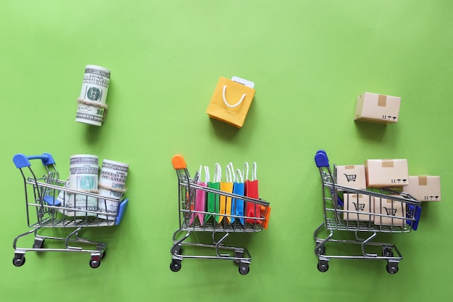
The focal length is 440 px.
Question: Judging by the image, how wide do you think the shopping cart with blue handle seen at [362, 219] is?
Answer: 0.103 m

Question: How much jaw opening does the rolled banknote seen at [93, 95] require?
Answer: 0.029 m

Question: Judging by the image, how wide do you think the yellow paper bag seen at [230, 102] is?
Answer: 0.044 m

Question: If I'm looking through this camera, how far away is the yellow paper bag seen at [230, 102]?
Answer: 0.505 m

Question: Give the true size of the colorful mini paper shopping bag seen at [224, 198] along its longest axis.
Answer: 0.064 m

